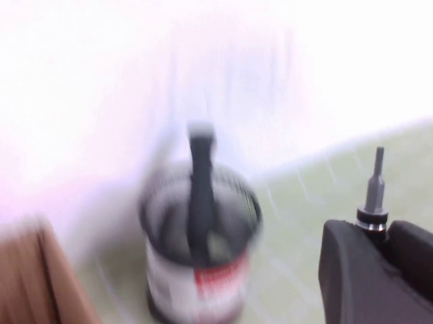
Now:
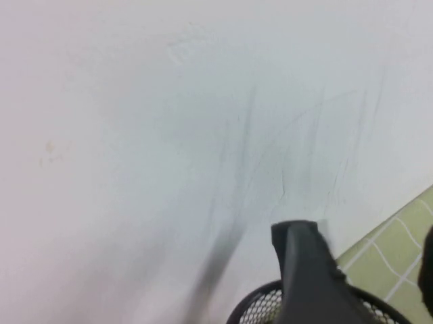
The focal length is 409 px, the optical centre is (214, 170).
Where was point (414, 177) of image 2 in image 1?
[341, 141]
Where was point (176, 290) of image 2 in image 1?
[134, 185]
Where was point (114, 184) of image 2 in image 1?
[92, 112]
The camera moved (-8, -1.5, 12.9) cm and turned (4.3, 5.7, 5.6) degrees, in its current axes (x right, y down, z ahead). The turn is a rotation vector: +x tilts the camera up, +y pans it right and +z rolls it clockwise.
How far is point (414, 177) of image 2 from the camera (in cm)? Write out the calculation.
In image 1: (341, 141)
Lens distortion: small
Corrected for the turn = (341, 141) rotated by (-4.3, -5.7, -5.6) degrees = (295, 162)
Disparity in x = 295 - 414 = -119 px
Pixels from centre = 295 - 214 = 81 px
Depth = (focal length * move right - pixels from centre * move ahead) / disparity = (409 * (-8) - 81 * 12.9) / (-119) = (-3272 - 1044.9) / (-119) = -4316.9 / (-119) = 36.3 cm
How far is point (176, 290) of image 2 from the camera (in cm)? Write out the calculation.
In image 1: (134, 185)
Lens distortion: small
Corrected for the turn = (134, 185) rotated by (-4.3, -5.7, -5.6) degrees = (94, 227)
Disparity in x = 94 - 176 = -82 px
Pixels from centre = 94 - 214 = -120 px
Depth = (focal length * move right - pixels from centre * move ahead) / disparity = (409 * (-8) - (-120) * 12.9) / (-82) = (-3272 - (-1548)) / (-82) = -1724 / (-82) = 21.0 cm
